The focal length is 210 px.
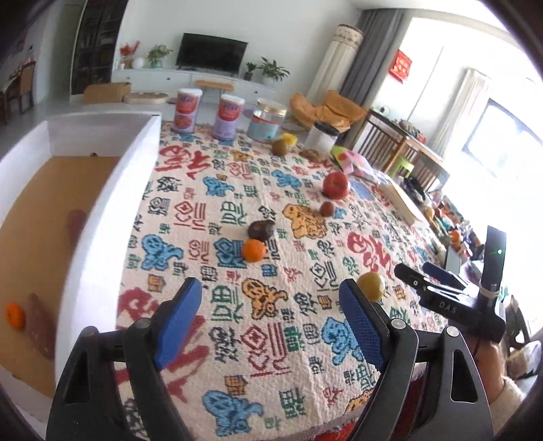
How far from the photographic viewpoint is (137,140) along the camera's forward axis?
0.790ft

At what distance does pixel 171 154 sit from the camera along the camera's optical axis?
16.30 inches

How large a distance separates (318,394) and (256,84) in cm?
298.0

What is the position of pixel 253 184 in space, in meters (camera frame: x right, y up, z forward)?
(-0.032, 0.084, 0.427)

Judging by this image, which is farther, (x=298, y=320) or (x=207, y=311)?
(x=298, y=320)

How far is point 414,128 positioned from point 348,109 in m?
0.922

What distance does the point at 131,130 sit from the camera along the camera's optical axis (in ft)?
1.028

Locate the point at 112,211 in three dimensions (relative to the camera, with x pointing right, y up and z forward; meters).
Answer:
(-0.160, 0.013, 0.170)

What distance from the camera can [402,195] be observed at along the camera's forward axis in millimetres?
629

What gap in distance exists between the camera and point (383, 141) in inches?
77.07

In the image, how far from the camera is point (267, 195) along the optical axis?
1.361 ft

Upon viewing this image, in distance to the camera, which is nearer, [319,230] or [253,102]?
[319,230]

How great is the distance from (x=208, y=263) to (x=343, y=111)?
2.524 metres

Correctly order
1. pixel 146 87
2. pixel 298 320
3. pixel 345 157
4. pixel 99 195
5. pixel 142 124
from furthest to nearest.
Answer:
pixel 146 87, pixel 345 157, pixel 142 124, pixel 298 320, pixel 99 195

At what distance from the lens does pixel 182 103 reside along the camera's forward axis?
435 mm

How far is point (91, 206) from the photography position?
244mm

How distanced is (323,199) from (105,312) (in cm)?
46.6
